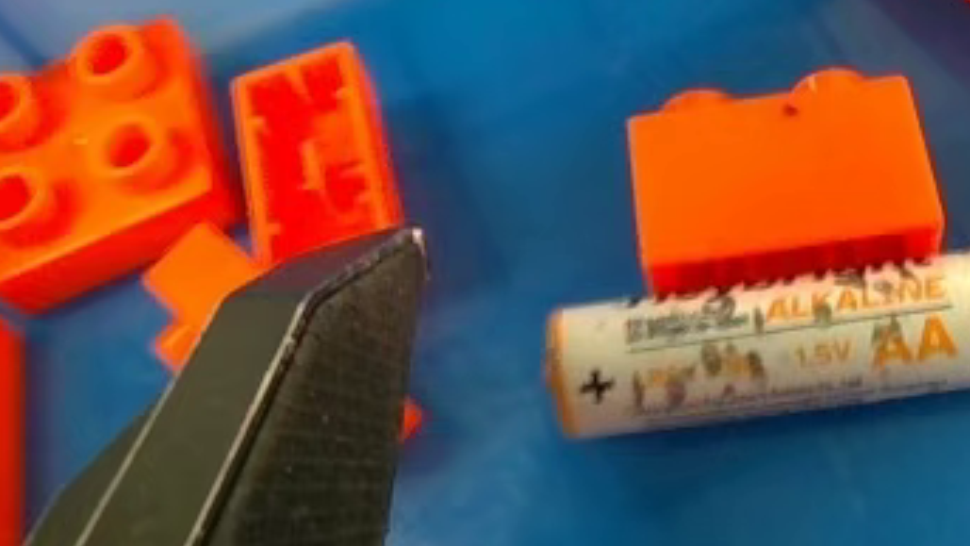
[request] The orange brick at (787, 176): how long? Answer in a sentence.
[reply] The span of the orange brick at (787, 176) along its longest direction is 35 mm.
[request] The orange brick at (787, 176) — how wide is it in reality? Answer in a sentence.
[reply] For the orange brick at (787, 176), the width is 23 mm.
